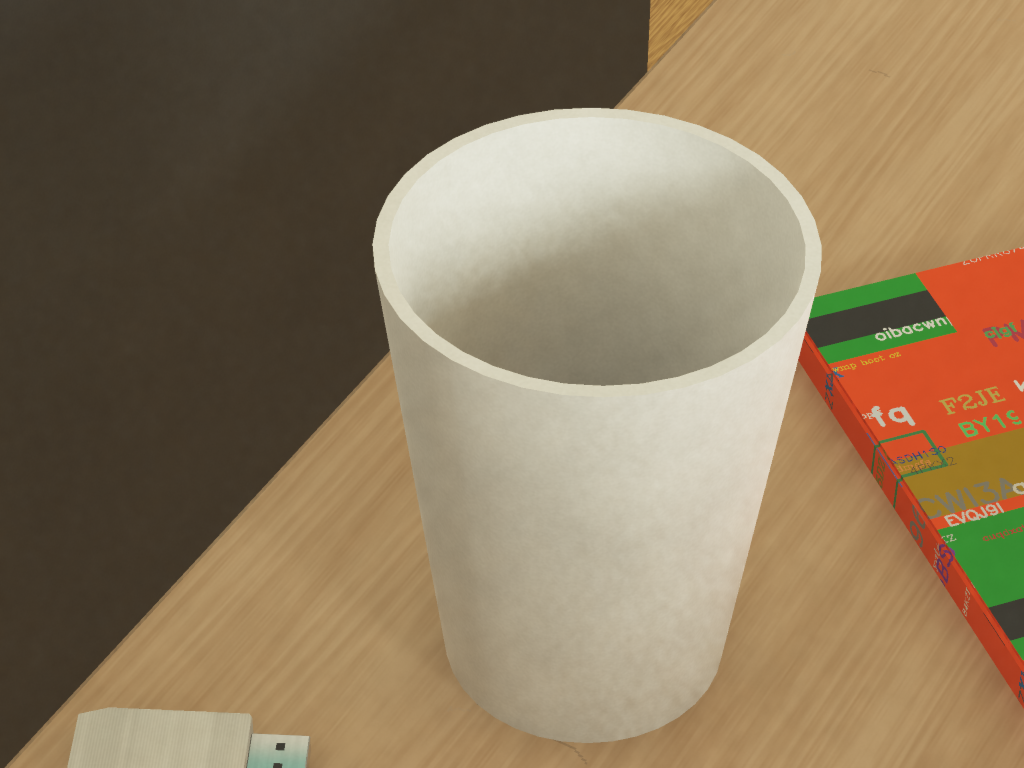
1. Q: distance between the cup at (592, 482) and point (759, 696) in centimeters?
Just about 9.5 cm.
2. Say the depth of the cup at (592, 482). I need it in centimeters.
I'd say 55.2 cm.
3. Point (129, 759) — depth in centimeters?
Point (129, 759) sits about 59.8 cm away.
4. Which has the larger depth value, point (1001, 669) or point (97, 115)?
I think point (97, 115).
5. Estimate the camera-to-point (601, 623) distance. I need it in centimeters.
Close to 58.5 cm.
